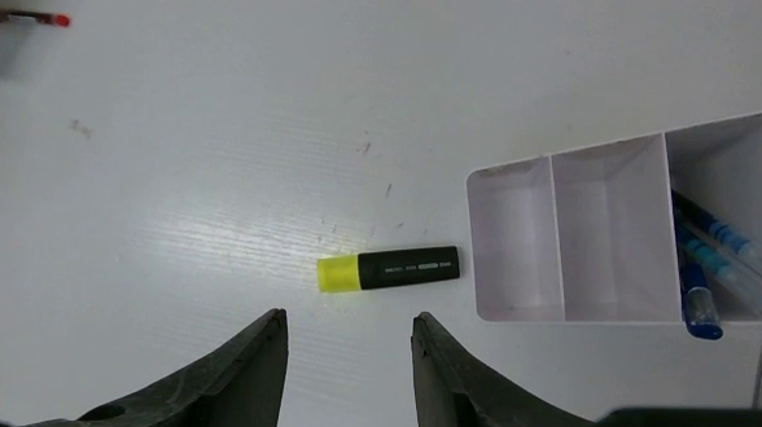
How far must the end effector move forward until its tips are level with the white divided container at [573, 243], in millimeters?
It's 156 mm.
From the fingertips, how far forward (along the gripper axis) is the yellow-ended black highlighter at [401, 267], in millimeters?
Estimated 152 mm.
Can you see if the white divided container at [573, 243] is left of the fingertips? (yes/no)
No.
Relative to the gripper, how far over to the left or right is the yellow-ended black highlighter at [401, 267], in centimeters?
From here, 2.9 cm right.
